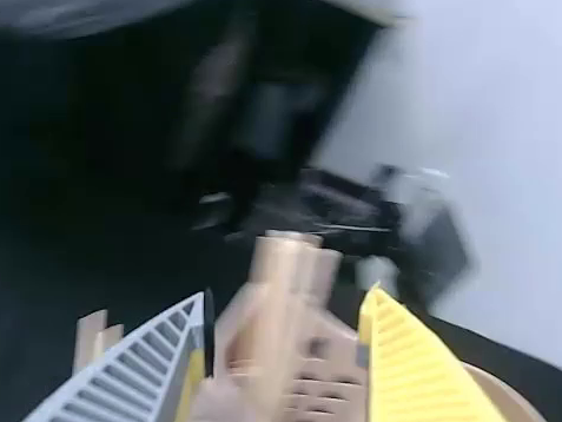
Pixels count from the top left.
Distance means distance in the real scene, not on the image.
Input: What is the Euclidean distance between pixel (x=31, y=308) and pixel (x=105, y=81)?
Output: Around 26.2 centimetres
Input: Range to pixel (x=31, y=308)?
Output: Around 36.3 centimetres
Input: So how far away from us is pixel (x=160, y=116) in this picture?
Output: Around 60.2 centimetres
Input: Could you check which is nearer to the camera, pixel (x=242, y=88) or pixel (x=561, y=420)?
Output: Pixel (x=561, y=420)
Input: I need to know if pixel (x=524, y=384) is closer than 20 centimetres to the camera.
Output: No
